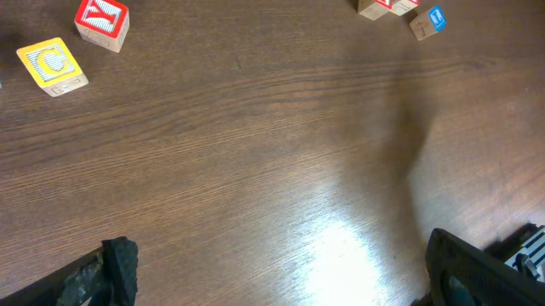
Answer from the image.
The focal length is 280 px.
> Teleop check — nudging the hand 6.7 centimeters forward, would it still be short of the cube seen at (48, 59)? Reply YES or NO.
YES
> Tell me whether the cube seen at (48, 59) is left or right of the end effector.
left
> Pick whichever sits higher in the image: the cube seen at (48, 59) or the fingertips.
the cube seen at (48, 59)
